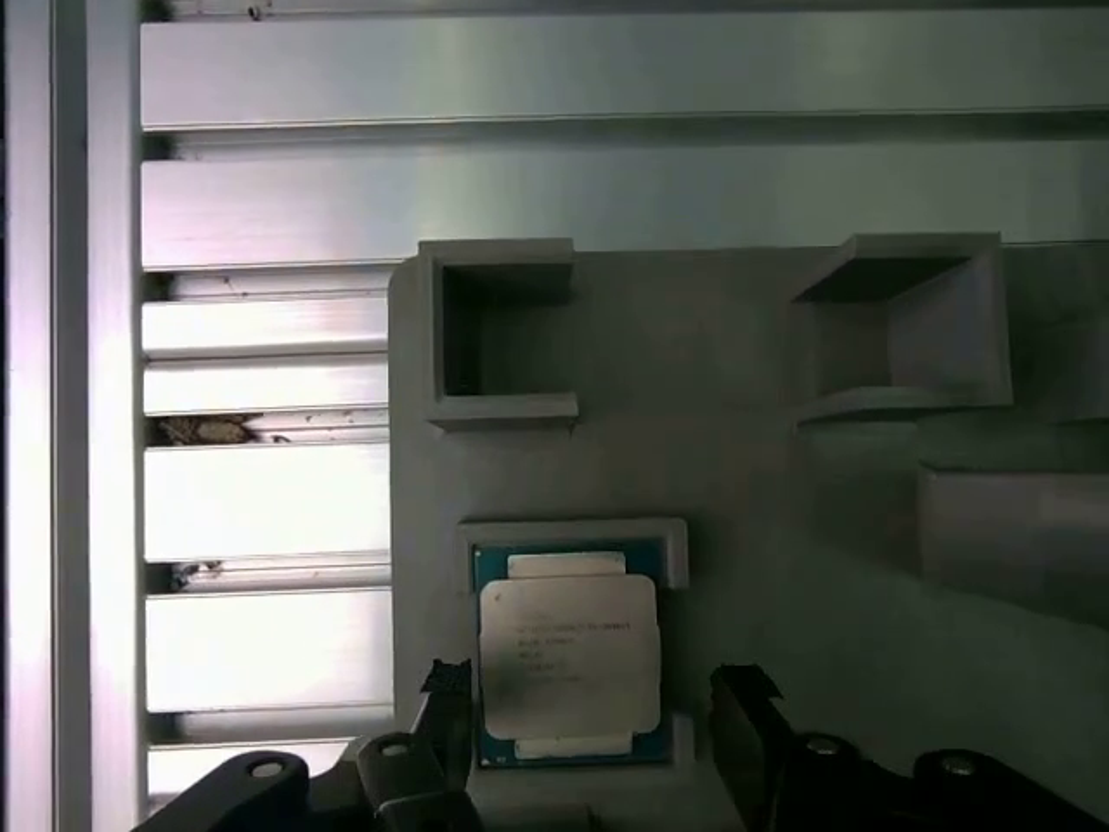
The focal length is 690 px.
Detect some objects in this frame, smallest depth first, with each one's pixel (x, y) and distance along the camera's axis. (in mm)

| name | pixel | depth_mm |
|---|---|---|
| silver computer processor | [572, 664] | 165 |
| gray plastic fixture | [468, 290] | 166 |
| gray plastic fixture | [891, 326] | 183 |

